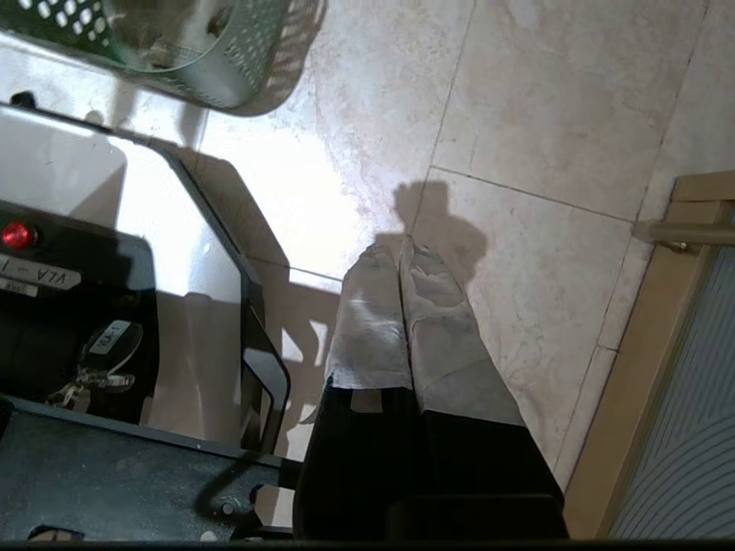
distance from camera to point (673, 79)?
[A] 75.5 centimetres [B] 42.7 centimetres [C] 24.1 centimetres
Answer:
A
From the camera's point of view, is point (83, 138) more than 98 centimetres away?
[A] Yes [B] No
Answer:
B
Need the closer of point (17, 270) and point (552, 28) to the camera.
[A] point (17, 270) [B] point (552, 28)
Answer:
A
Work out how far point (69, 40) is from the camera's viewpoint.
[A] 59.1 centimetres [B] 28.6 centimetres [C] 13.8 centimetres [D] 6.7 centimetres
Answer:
A
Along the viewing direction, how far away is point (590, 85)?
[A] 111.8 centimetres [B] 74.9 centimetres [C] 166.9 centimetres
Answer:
B
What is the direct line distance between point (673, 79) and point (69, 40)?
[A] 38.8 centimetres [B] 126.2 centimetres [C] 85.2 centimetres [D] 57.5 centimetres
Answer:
C
